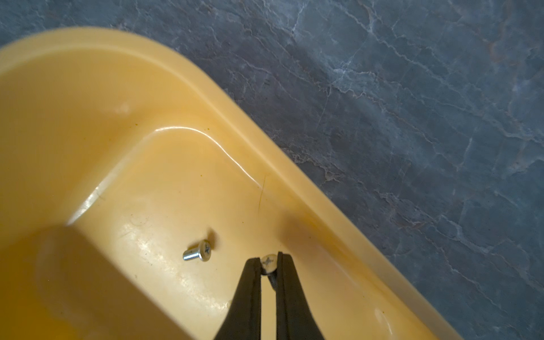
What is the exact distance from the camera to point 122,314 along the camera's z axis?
0.117 meters

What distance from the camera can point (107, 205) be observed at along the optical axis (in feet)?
0.376

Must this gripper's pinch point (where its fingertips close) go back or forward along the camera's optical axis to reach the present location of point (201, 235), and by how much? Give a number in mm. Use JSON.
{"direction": "forward", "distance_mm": 25}

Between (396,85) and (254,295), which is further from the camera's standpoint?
(396,85)

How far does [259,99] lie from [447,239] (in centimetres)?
16.0

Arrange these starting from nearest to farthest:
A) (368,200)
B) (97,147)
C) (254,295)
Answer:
1. (254,295)
2. (97,147)
3. (368,200)

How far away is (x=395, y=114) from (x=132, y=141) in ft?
0.557

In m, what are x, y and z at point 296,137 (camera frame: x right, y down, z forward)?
(0.019, -0.017, 0.125)

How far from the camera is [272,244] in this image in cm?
12.3

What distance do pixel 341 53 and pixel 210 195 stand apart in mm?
121

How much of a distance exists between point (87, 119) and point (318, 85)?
5.04 inches

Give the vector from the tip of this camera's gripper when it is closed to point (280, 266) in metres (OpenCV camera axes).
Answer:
(0.005, -0.010, -0.014)

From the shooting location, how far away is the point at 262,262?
0.297 feet

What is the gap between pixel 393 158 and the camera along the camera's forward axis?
0.130m

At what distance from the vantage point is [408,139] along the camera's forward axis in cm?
13.1

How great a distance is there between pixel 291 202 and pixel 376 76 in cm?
9.7

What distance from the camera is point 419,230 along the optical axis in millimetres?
132

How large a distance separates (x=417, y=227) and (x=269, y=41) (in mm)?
154

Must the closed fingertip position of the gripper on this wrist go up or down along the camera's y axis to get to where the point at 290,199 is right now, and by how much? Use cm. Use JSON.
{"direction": "up", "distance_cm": 3.0}

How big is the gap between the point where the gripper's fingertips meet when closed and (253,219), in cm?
3.4

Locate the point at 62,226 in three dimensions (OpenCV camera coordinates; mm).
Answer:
(-119, 34, 110)

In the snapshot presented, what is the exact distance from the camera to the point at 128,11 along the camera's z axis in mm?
117

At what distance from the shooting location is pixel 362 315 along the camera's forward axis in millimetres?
129

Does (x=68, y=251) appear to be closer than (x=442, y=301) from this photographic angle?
Yes

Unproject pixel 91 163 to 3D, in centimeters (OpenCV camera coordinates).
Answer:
(-9.9, 0.0, 10.7)

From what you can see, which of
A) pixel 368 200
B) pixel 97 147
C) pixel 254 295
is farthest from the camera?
pixel 368 200

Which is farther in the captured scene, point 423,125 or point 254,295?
point 423,125
